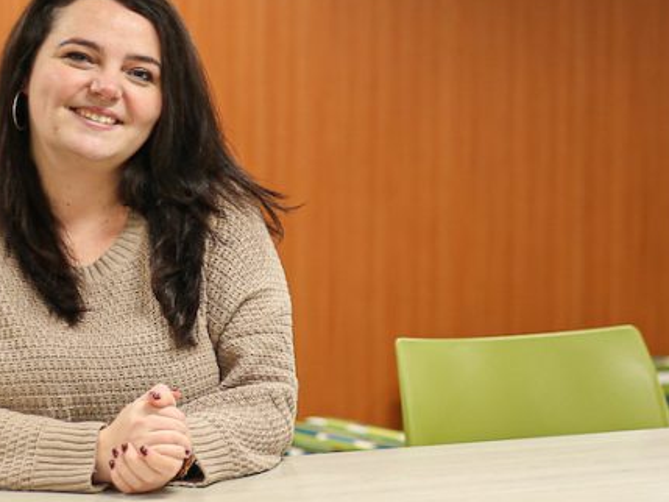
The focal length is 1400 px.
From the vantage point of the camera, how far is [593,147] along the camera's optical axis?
17.8 feet

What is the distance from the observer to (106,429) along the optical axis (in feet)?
5.88

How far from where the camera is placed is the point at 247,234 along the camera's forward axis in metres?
2.18

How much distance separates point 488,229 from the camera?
520 centimetres

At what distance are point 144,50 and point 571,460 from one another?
0.90 metres

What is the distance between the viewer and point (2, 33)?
4.32m

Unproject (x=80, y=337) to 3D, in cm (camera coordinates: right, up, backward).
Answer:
(-35, -12, -196)

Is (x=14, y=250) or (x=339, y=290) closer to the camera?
(x=14, y=250)

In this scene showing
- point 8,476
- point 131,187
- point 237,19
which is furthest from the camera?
point 237,19

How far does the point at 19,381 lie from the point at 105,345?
12cm

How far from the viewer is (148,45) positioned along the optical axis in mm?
2175

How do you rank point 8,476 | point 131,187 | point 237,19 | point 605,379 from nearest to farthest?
point 8,476
point 131,187
point 605,379
point 237,19

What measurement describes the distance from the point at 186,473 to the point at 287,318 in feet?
1.22

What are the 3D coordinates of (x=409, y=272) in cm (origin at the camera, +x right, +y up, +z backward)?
(27, -8, -504)

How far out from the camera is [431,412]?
257 centimetres

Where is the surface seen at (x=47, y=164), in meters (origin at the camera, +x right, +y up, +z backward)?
(-0.44, 0.13, -2.15)

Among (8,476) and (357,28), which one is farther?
(357,28)

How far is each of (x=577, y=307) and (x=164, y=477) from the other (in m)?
3.81

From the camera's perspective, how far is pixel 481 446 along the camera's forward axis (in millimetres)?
2227

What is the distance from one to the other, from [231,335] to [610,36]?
371 cm

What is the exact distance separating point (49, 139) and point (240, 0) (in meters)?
2.62

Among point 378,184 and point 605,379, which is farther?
point 378,184

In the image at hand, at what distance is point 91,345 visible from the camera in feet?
6.39
